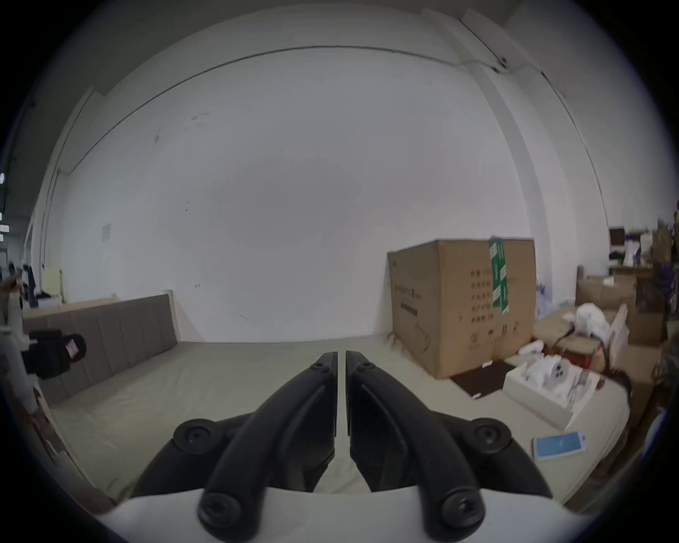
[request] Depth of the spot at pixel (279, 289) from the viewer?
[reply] Around 116.4 centimeters
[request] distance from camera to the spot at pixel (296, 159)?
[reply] Around 115.7 centimeters
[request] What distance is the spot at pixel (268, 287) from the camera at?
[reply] Around 116.0 centimeters
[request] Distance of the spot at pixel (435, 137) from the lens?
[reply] Around 119.5 centimeters
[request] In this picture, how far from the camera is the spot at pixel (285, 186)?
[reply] Around 115.7 centimeters
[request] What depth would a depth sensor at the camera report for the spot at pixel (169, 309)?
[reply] Around 105.7 centimeters
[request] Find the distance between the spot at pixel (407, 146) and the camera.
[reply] Around 118.8 centimeters
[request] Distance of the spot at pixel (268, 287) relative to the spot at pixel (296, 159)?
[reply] Around 83.9 centimeters
